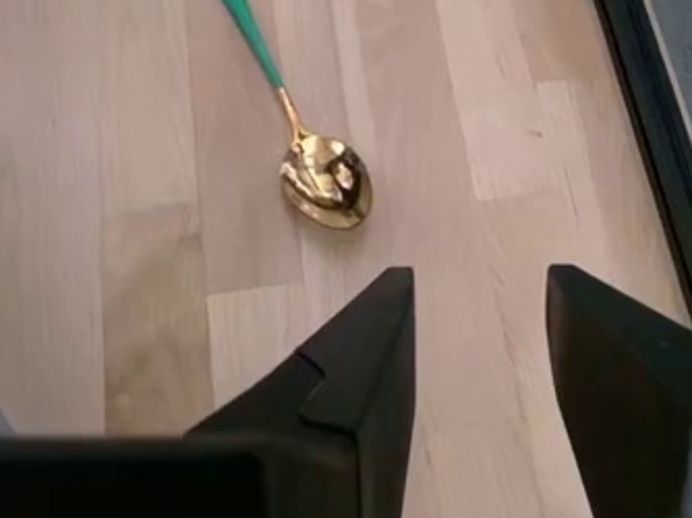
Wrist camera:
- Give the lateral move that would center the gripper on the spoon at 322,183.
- 55 mm to the left
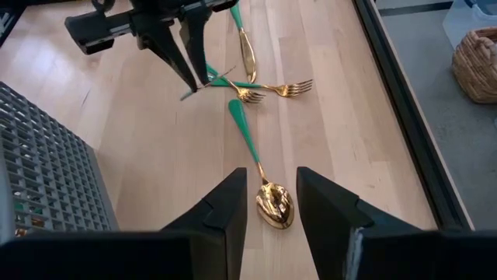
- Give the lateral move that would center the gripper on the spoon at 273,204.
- 19 mm to the right
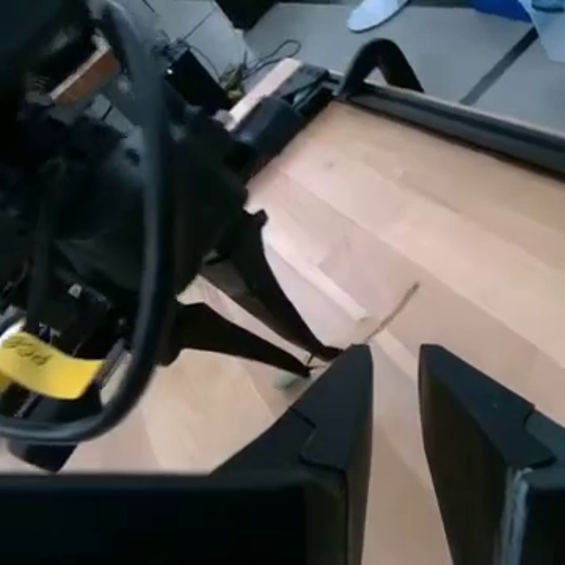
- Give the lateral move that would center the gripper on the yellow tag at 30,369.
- 90 mm to the left
